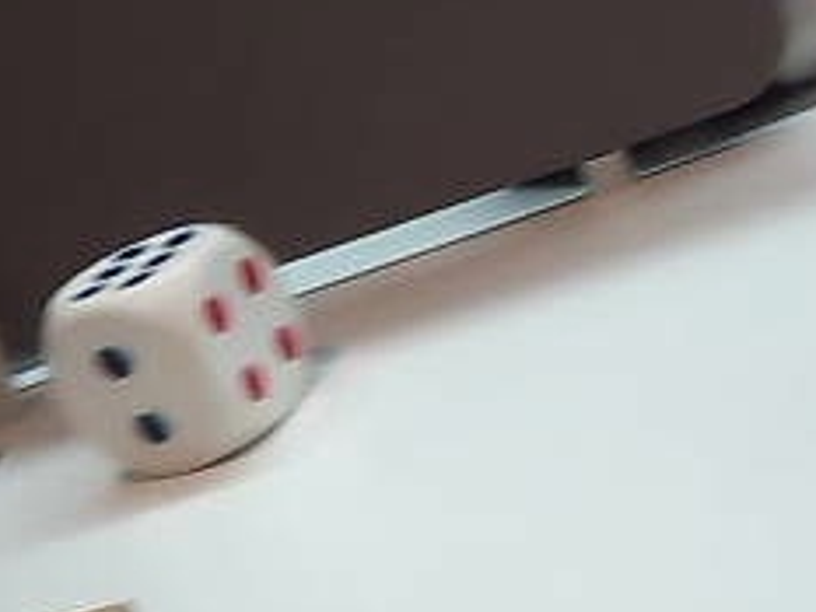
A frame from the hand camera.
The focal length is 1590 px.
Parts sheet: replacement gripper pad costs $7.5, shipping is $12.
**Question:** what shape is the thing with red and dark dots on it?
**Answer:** A cube with rounded corners

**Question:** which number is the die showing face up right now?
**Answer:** Six

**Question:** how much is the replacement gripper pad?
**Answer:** $7.5

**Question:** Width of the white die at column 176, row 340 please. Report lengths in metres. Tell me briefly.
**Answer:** My estimate is 0.112 m.

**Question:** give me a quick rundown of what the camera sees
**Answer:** A white die with dark and red pips sits on a pale surface at the left. Behind it is a large dark brown object with a shiny silvery strip running diagonally along its lower edge. The image is a bit blurry, and a small bit of something tan shows at the bottom left edge.

